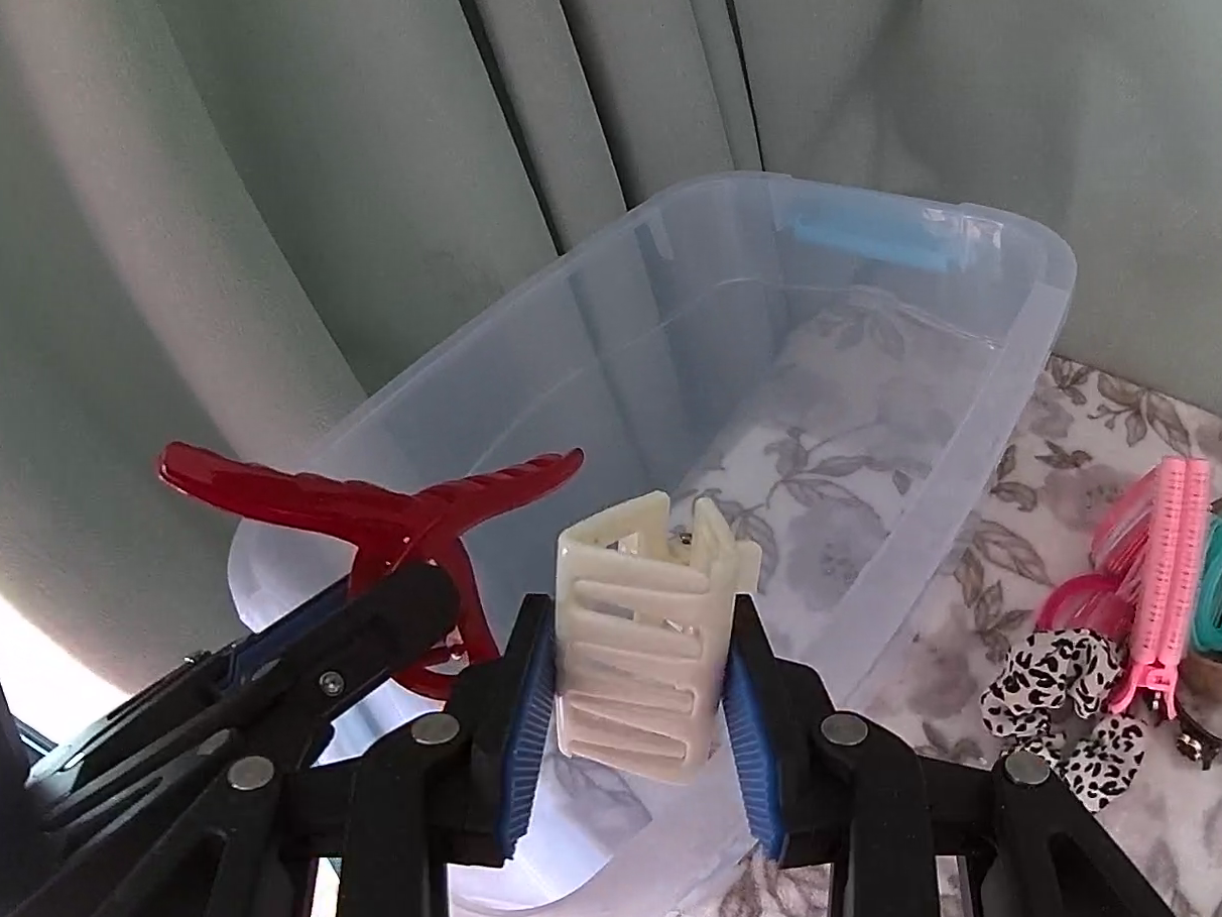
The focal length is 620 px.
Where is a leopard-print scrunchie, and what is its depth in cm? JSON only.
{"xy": [1071, 697], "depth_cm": 20.7}
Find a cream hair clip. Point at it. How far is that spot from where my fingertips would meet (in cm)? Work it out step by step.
Where the fingertips would meet: pixel (629, 609), depth ≈ 12.9 cm
Cream hair clip: pixel (642, 647), depth ≈ 10.3 cm
Forward = object depth - fingertip depth = 10.3 - 12.9 = -2.6 cm
Right of the fingertips ≈ 0.2 cm
Down from the fingertips ≈ -0.1 cm
Distance = √(forward² + right² + down²) = √((-2.6)² + 0.2² + (-0.1)²) = 2.6 cm
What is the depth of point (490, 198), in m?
0.344
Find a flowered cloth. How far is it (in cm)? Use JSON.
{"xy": [1000, 566], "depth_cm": 27.7}
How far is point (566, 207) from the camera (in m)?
0.373
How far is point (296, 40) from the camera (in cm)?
22.8
